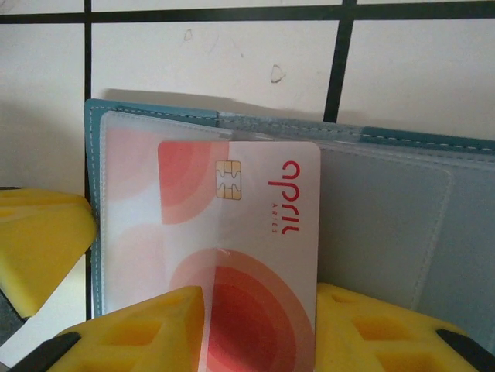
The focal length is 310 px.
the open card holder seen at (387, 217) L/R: right
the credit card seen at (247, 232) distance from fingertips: 1 inch
